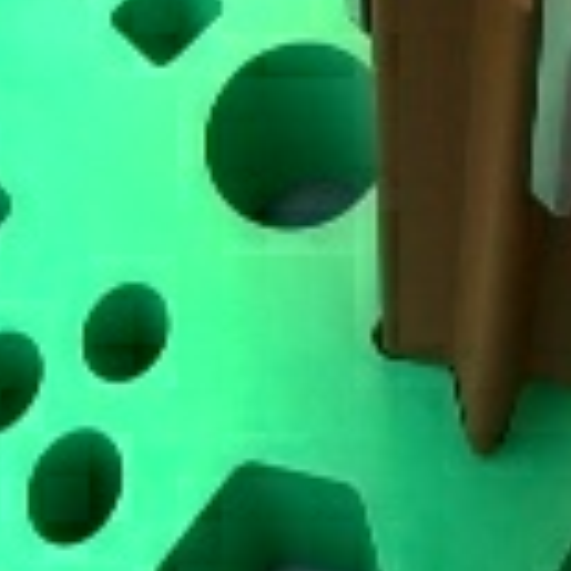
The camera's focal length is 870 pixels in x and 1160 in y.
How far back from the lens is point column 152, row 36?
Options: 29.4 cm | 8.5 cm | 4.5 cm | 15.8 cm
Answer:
29.4 cm
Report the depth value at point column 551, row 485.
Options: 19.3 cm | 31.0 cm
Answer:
19.3 cm
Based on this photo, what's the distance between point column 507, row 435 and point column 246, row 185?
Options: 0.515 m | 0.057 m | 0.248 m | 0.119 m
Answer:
0.119 m
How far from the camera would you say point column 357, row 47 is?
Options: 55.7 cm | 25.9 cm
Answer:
25.9 cm
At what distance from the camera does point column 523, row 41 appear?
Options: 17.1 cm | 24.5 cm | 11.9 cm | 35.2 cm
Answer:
11.9 cm
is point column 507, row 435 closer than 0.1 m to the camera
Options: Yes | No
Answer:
No
